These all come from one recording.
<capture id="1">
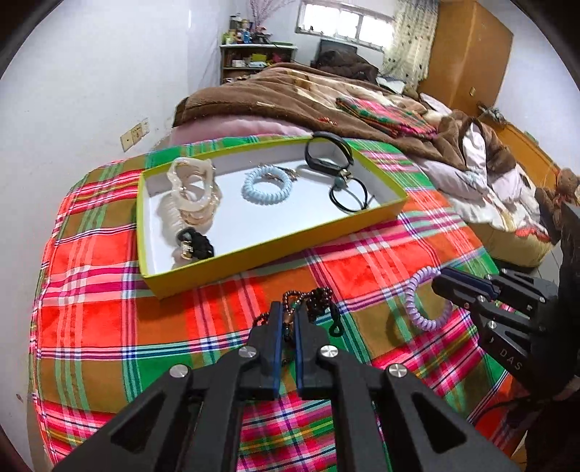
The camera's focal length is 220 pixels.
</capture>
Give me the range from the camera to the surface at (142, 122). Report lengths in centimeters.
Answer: Around 88.9 cm
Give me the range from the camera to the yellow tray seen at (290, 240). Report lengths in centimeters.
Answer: Around 17.4 cm
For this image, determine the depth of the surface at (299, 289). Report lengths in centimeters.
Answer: Around 17.8 cm
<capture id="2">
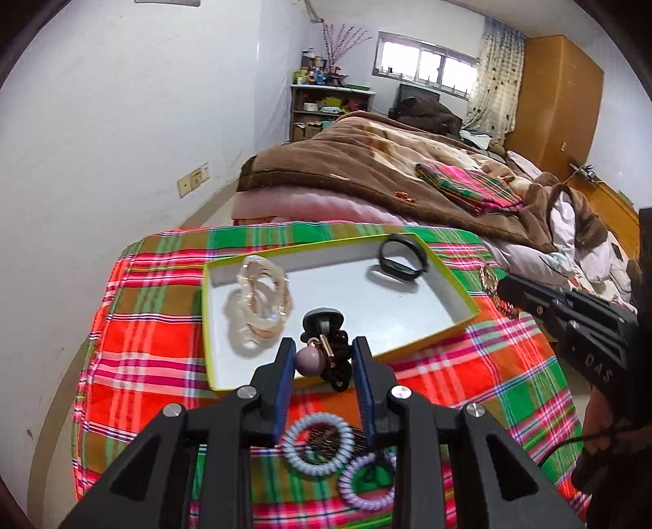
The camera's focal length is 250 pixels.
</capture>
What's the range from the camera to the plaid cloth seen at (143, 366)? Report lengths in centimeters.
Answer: Around 18.7 cm
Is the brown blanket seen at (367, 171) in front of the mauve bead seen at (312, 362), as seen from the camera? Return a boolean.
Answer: False
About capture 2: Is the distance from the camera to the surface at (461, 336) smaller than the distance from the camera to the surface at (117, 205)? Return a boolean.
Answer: True
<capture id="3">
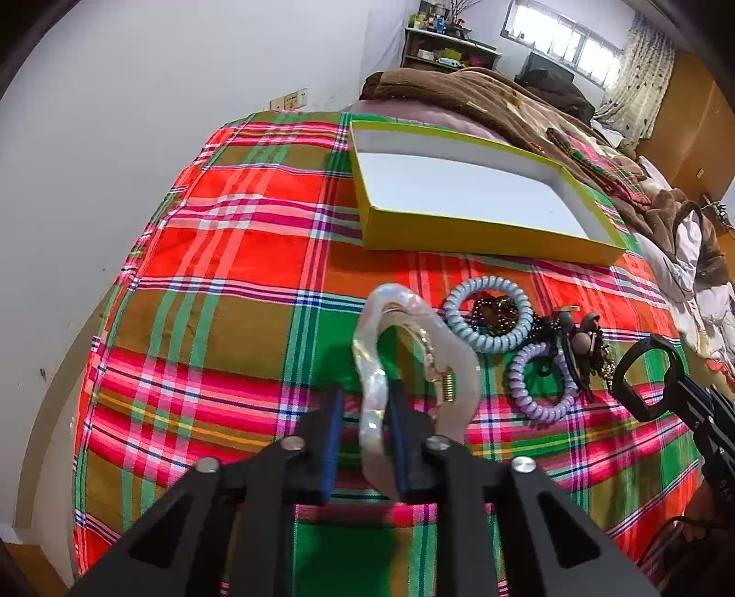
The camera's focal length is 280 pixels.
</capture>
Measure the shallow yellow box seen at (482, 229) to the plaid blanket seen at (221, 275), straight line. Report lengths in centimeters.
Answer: Around 16.5 cm
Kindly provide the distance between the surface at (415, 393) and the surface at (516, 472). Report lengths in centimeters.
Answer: Around 7.7 cm
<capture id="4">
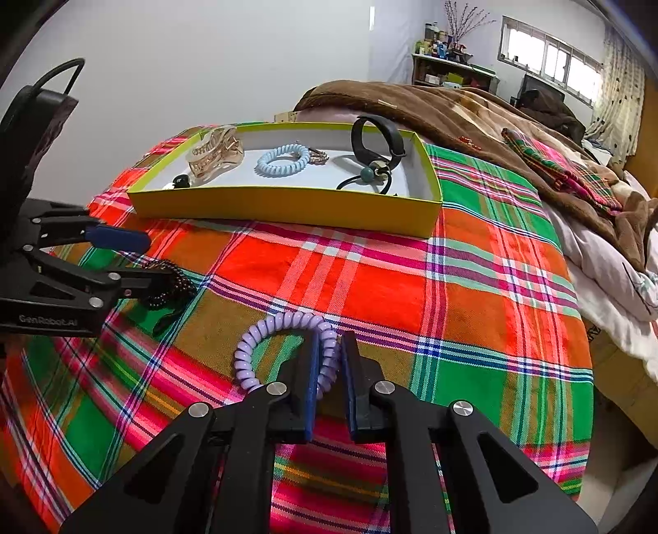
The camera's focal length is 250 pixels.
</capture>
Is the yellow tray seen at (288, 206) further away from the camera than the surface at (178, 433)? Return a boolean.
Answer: True
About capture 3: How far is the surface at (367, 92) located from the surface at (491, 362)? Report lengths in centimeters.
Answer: Around 53.6 cm
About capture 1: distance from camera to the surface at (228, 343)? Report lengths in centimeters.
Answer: Around 14.4 cm
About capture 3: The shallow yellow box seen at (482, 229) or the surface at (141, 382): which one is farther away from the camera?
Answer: The shallow yellow box seen at (482, 229)
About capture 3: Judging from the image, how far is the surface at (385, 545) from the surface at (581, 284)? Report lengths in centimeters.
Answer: Around 24.8 cm
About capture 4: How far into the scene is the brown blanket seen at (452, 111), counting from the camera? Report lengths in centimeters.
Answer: Around 47.4 cm
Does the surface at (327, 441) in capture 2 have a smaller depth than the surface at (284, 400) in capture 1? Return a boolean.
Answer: False
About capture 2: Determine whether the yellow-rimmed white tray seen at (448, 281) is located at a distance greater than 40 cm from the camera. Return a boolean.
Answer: False
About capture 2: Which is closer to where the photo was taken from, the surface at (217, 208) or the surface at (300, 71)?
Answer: The surface at (217, 208)
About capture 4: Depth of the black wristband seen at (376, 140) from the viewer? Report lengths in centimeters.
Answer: Around 25.5 cm
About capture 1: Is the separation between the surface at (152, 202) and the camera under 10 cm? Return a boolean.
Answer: False
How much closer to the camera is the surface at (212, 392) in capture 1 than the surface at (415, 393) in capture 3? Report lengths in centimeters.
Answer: 8.3 cm
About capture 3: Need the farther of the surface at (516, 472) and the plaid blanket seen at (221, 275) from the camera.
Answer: The plaid blanket seen at (221, 275)
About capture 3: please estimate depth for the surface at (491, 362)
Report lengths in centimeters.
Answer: Around 14.7 cm
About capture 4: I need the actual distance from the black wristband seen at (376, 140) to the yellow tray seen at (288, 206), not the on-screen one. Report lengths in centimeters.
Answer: Around 15.8 cm
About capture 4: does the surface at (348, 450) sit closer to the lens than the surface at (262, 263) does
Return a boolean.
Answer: True
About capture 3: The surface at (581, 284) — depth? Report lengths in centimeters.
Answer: Around 19.6 cm
